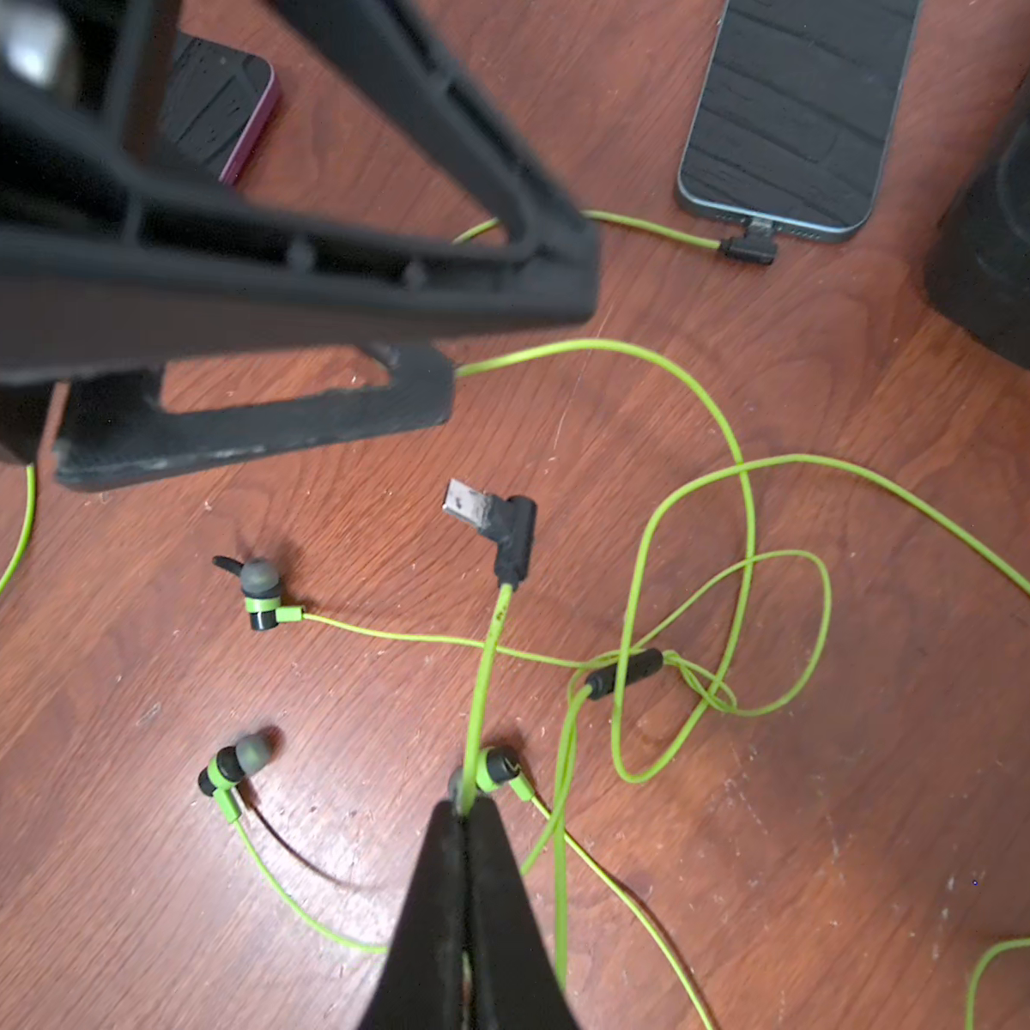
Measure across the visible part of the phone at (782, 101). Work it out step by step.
Real size: about 6.9 cm
Edge pixels: (705, 84), (891, 126)
Size in pixels = sqrt((891 - 705)^2 + (126 - 84)^2) = 191 px
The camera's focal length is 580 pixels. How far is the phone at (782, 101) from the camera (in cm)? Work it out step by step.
Depth = focal length * real size / size in pixels = 580 * 6.9 / 191 = 21.0 cm
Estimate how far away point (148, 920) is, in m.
0.193
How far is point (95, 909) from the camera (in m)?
0.196
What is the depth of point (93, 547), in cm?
22.2
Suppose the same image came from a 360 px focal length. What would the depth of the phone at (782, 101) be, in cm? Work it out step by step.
Depth = focal length * real size / size in pixels = 360 * 6.9 / 191 = 13.0 cm
